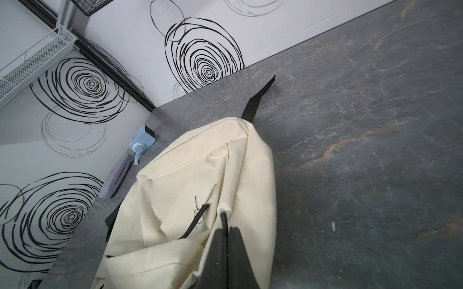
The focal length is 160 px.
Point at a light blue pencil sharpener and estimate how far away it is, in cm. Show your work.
Position in the image: (143, 139)
Endpoints: (131, 138), (146, 150)
Size in the image = √((146 - 131)² + (150 - 138)²) = 19 px
Real size ≈ 6.4 cm
Depth = focal length × real size / size in the image = 160 × 6.4 / 19 = 53.9 cm
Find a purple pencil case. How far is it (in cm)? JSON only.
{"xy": [116, 176], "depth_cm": 54.1}
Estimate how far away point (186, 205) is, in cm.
24.3
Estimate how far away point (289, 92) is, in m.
0.32
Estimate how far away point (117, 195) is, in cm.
52.4
